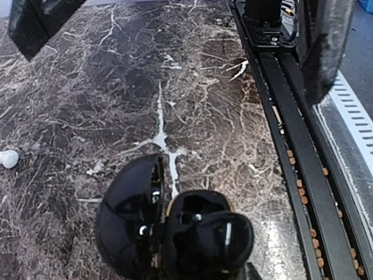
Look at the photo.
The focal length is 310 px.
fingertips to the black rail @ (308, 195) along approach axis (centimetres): 13.6
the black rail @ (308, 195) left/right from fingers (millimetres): right by 97
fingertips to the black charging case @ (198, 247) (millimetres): 36
